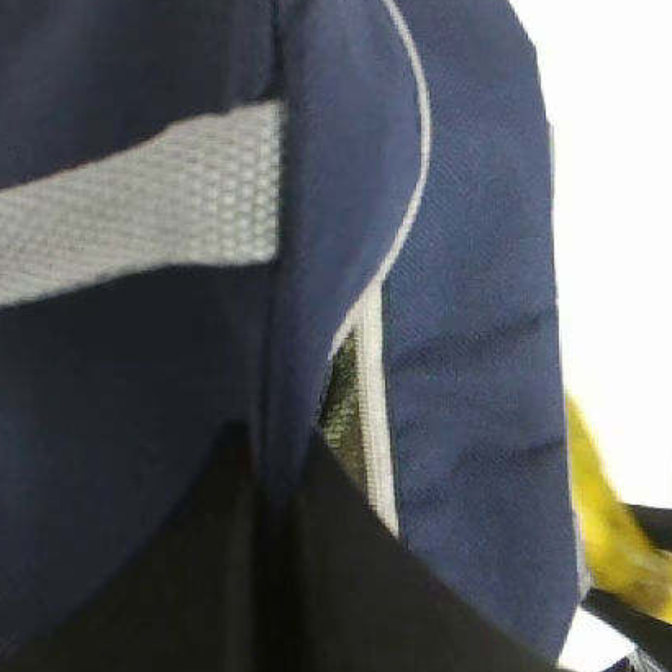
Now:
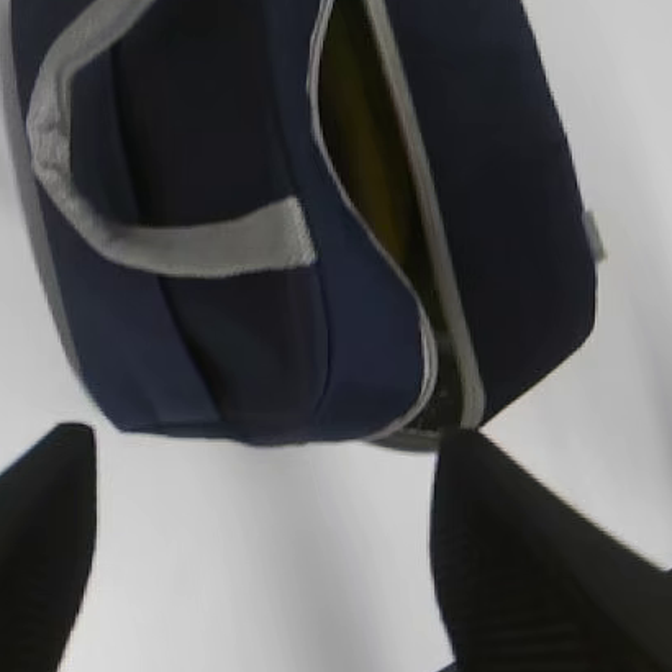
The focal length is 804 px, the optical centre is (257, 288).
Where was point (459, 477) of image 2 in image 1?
on the gripper
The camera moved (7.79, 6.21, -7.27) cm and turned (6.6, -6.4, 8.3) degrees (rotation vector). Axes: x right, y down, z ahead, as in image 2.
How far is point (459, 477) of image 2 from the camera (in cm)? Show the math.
Same point in image 1: it moves with the camera, so can't triangulate
Depth ≈ 10.8 cm
